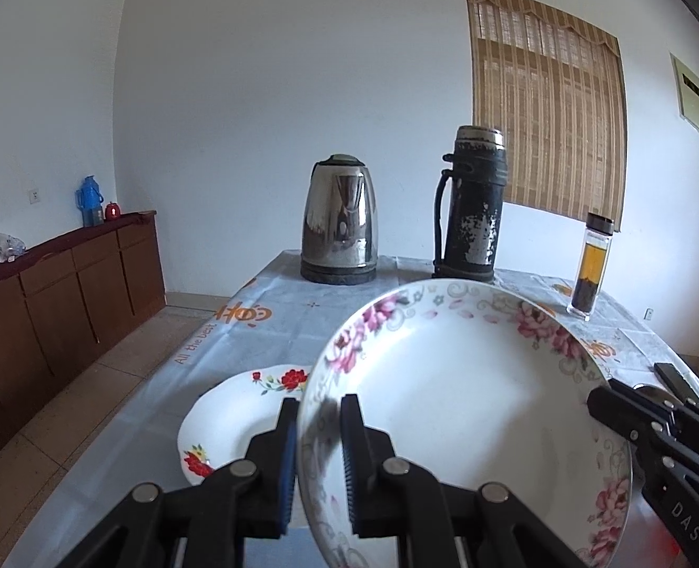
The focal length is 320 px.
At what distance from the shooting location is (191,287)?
2270 mm

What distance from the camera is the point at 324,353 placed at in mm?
123

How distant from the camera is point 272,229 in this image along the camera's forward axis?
6.625ft

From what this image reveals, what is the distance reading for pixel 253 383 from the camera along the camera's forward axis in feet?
0.955

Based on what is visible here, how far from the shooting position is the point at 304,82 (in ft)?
5.423

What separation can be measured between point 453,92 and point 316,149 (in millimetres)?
891

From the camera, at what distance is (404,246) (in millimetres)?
1934

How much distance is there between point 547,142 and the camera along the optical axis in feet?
5.222

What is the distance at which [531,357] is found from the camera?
6.38 inches

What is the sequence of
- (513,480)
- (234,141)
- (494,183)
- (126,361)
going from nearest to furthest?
(513,480) → (494,183) → (126,361) → (234,141)

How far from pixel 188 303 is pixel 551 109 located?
2939 millimetres

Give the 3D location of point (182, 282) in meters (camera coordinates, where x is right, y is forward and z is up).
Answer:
(-1.293, 2.265, 0.042)

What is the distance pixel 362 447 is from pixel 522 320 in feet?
0.429

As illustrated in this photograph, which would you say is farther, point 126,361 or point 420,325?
point 126,361

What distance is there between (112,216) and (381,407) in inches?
95.72

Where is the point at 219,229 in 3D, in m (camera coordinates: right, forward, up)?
(-0.882, 2.069, 0.393)

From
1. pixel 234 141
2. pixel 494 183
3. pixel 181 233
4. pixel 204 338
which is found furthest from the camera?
pixel 181 233

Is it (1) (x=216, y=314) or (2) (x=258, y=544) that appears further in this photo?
(1) (x=216, y=314)

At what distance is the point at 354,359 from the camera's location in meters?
0.138

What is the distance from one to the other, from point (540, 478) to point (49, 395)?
6.808 feet

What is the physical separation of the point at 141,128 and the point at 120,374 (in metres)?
1.783

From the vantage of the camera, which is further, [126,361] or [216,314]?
[126,361]

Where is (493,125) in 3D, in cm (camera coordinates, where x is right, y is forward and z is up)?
(87.5, 163.5, 97.3)
